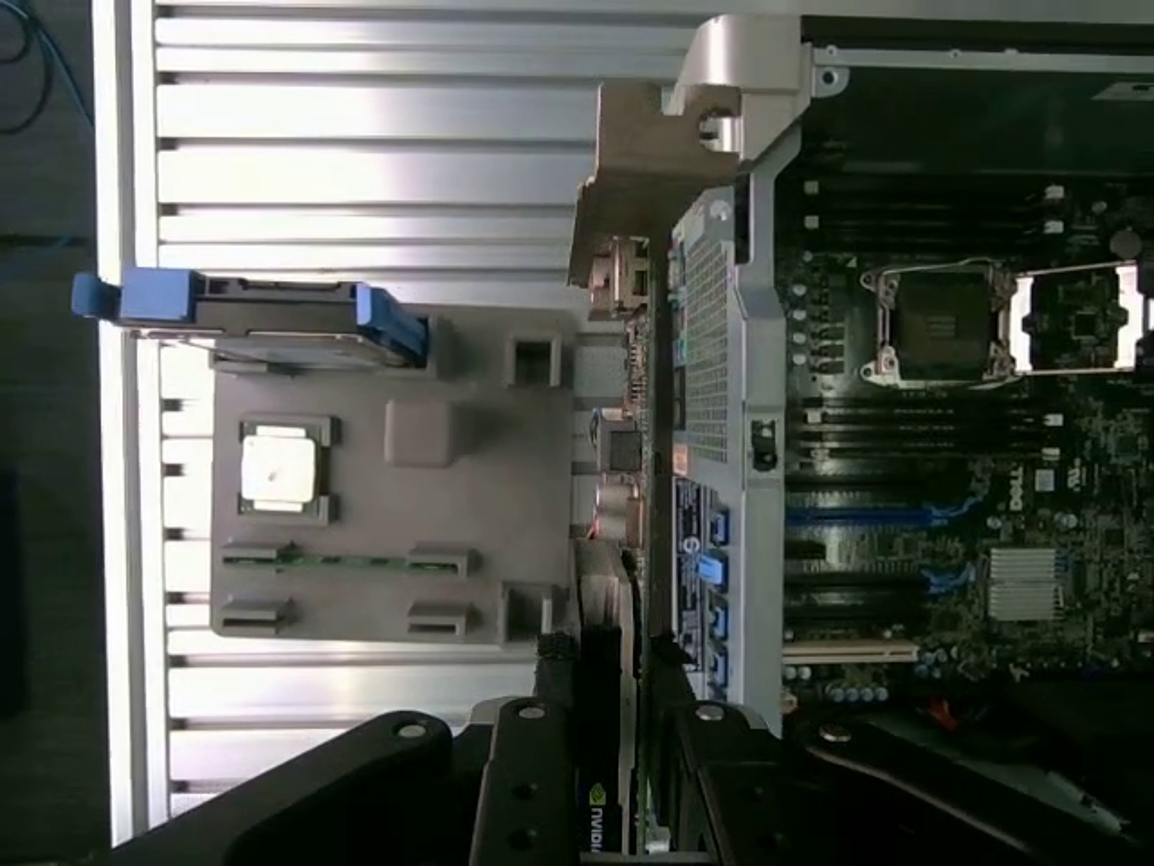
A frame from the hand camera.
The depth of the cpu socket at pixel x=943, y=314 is 43 cm.
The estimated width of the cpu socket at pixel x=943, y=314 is 8 cm.
